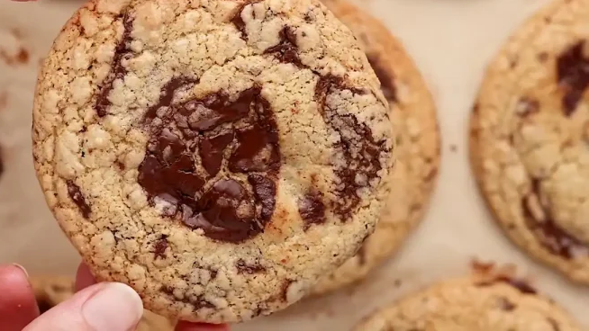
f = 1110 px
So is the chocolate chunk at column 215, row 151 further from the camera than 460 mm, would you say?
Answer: nope
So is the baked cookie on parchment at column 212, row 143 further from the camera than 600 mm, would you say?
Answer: nope
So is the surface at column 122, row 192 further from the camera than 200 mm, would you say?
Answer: yep
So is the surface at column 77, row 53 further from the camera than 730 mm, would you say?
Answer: nope
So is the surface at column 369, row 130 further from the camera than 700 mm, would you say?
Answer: nope
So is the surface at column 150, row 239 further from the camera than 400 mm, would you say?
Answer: nope
